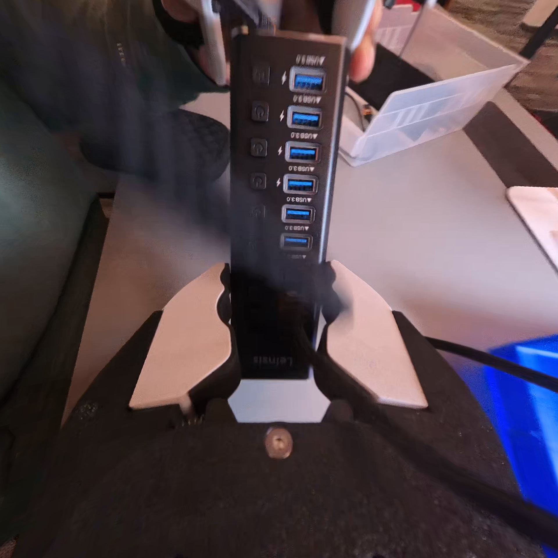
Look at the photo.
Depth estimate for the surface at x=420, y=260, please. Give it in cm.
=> About 28.3cm.
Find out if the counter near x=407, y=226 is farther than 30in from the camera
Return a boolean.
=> False
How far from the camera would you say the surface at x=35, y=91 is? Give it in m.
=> Somewhere near 0.244m.
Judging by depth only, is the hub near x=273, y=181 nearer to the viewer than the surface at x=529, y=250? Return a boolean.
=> True
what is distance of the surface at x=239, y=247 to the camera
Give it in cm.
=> It's about 11.6cm away.
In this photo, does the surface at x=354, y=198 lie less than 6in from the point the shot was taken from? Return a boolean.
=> False
